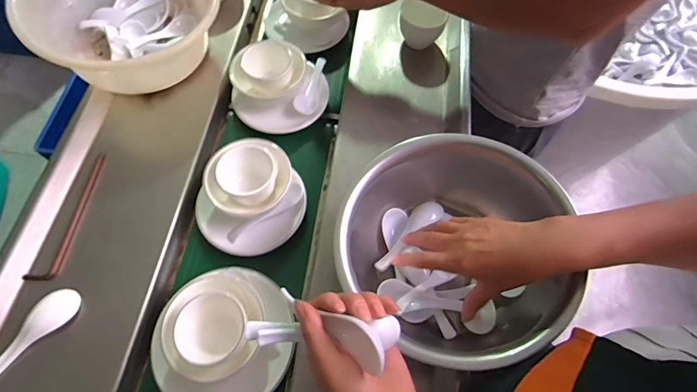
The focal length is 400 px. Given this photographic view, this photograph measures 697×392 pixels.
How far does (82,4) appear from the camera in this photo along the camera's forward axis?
2.101 ft

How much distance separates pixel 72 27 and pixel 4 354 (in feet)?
1.565

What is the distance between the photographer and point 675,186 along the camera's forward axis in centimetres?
155.6

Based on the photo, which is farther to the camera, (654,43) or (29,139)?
(29,139)

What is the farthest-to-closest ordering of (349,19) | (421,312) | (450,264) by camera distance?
(349,19), (421,312), (450,264)

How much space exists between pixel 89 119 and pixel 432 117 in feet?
1.679

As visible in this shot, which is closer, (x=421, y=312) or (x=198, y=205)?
(x=421, y=312)

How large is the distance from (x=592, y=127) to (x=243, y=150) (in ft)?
2.951

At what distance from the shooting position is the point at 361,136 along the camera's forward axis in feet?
1.928

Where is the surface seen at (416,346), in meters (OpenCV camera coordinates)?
(0.064, 0.141, 0.376)

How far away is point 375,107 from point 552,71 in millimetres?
282

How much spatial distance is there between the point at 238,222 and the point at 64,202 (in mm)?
232

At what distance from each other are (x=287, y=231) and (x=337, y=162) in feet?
0.394

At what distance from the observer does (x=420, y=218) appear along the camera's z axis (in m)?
0.517

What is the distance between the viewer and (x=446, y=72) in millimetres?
646

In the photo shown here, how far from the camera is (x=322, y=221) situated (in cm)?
55.3

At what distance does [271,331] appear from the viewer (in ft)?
1.045

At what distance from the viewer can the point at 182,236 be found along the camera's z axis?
21.54 inches

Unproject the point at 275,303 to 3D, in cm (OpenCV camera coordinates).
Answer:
(-9.1, 13.3, 49.4)

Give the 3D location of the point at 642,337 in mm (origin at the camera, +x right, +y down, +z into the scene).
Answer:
(198, 95, 270)

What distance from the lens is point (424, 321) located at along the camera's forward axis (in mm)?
459

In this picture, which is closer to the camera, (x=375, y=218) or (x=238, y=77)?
(x=375, y=218)

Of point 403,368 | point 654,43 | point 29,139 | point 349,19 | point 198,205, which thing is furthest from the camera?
point 29,139
